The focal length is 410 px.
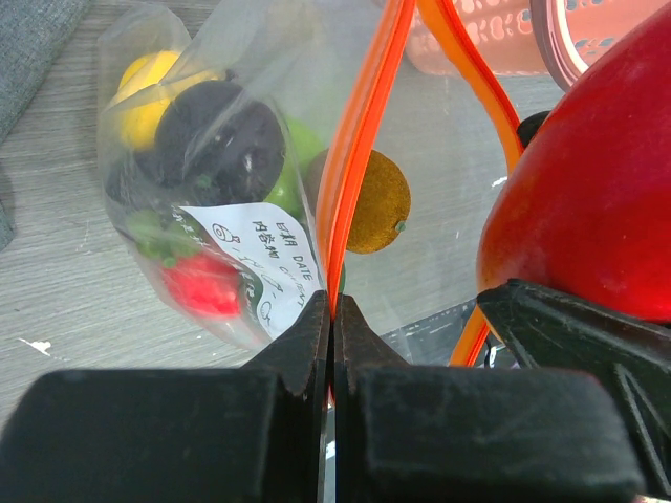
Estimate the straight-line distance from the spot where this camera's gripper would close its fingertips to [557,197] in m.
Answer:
0.08

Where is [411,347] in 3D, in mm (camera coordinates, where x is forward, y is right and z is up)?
(506, 93, -115)

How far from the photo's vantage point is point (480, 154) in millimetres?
485

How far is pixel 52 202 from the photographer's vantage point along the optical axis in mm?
277

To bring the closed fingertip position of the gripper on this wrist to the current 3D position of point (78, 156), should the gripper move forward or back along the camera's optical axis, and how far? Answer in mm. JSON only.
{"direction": "forward", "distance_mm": 128}

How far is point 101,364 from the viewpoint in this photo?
0.32 m

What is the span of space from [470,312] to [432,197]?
18.2cm

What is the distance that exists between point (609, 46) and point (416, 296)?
302 millimetres

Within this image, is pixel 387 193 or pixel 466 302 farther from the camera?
pixel 466 302

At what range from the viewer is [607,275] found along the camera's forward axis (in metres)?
0.11

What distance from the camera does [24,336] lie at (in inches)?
11.34

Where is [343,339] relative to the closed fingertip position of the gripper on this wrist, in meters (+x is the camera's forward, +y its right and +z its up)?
(-0.051, 0.004, -0.003)

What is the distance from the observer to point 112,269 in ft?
1.01

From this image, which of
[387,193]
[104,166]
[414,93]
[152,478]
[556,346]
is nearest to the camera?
[152,478]

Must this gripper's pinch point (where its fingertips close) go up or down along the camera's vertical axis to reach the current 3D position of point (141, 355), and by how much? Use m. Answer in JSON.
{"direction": "down", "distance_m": 0.067}

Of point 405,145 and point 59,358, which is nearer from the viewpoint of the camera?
point 59,358

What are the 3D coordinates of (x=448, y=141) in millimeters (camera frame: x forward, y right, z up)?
(452, 124, 123)

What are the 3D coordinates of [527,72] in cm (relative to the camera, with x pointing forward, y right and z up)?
(30.0, 14.1, 13.3)

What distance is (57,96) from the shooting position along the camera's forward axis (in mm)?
264

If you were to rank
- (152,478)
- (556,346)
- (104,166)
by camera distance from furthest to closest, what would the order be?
(104,166), (556,346), (152,478)

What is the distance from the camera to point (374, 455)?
0.107ft

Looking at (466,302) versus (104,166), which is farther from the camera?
(466,302)

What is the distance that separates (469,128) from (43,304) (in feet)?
1.43

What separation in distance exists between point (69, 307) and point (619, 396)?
13.01 inches

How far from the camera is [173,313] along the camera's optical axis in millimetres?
340

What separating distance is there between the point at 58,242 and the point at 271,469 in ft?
1.02
